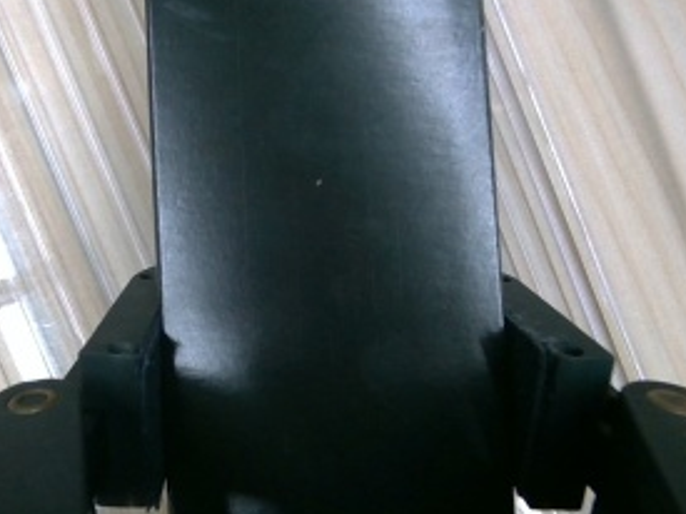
Let me know the depth of pixel <490, 348>. I need it in meters. -> 0.082m.
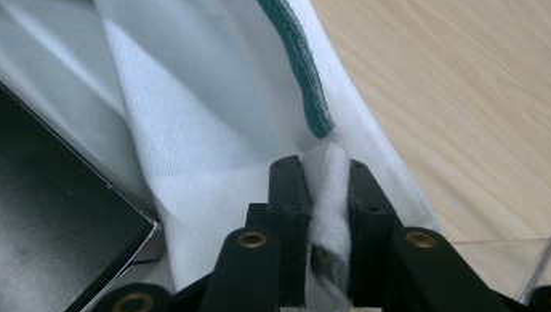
Let me know the depth of pixel <8, 58>. I need it in meters. -> 0.162m.
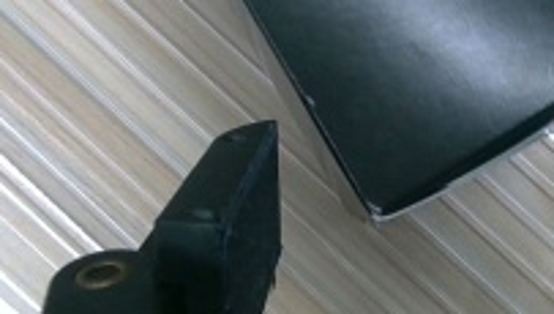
Let me know the depth of pixel <459, 99>. I need it in meters. -> 0.101m.
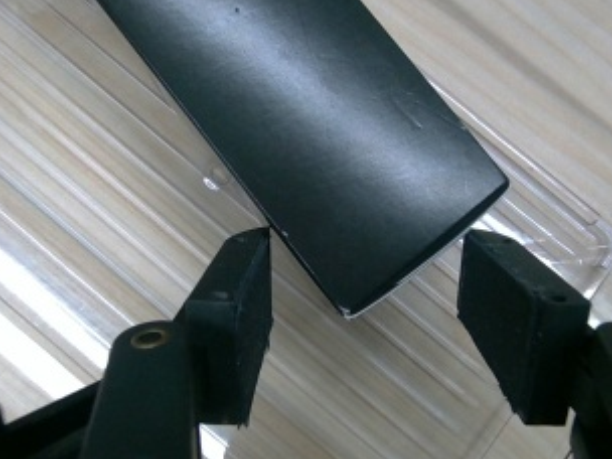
Let me know the depth of pixel <558, 103>. I need it in meters. -> 0.161m.
